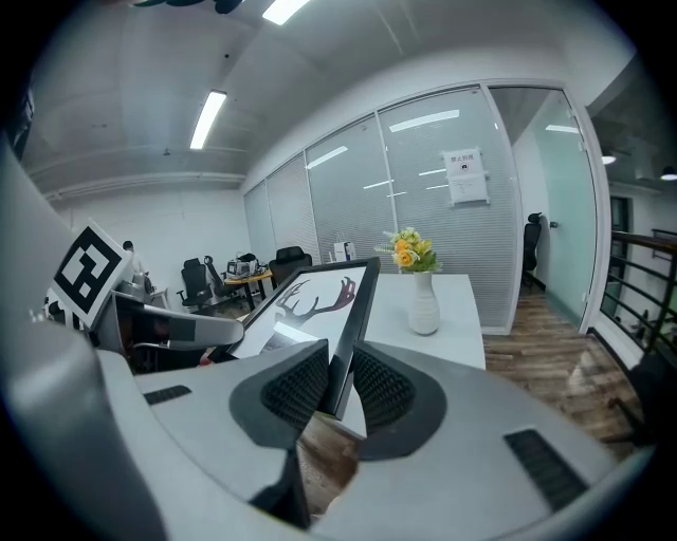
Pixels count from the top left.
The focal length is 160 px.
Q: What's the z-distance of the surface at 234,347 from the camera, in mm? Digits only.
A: 137
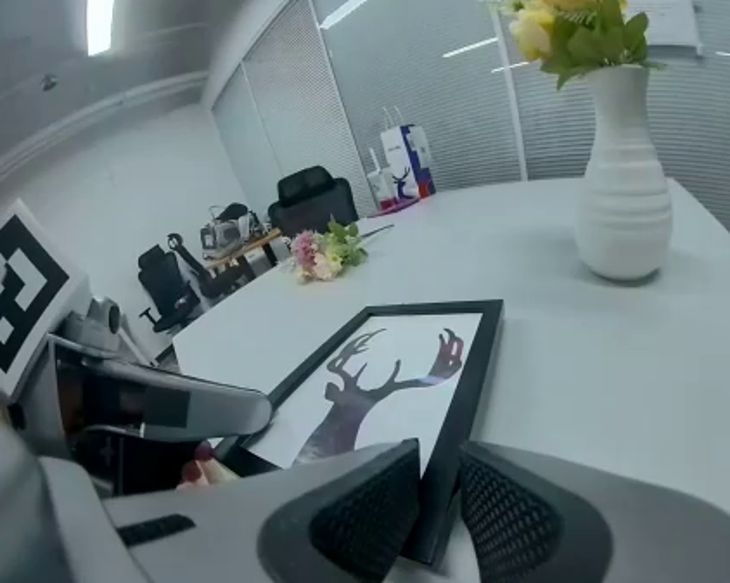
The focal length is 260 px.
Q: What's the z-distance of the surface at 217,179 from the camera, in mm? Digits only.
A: 3382
